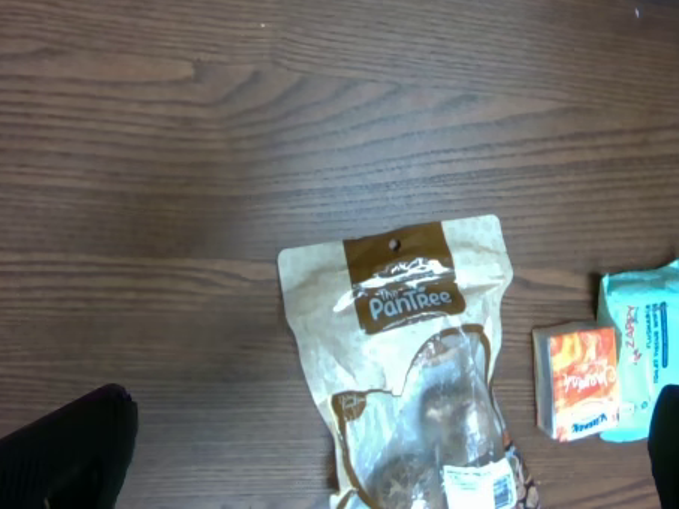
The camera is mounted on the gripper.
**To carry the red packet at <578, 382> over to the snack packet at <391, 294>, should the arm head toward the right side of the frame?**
no

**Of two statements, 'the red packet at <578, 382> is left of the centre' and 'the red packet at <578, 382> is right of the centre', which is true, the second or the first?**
the second

